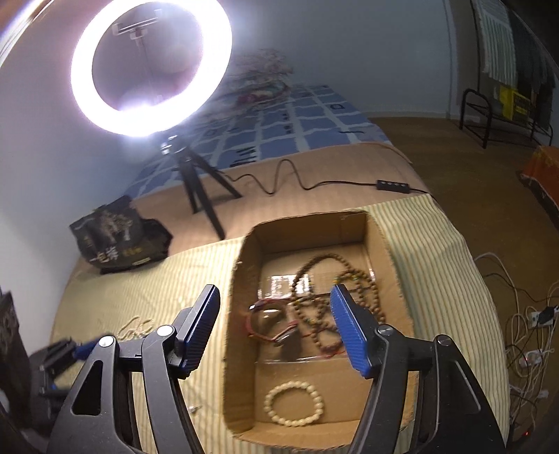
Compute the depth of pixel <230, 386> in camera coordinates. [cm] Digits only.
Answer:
16.7
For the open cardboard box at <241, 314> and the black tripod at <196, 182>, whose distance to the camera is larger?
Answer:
black tripod
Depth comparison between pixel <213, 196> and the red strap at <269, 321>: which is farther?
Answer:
pixel <213, 196>
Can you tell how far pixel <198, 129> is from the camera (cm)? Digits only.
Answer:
99.2
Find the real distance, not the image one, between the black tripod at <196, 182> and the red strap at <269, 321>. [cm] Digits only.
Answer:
25.5
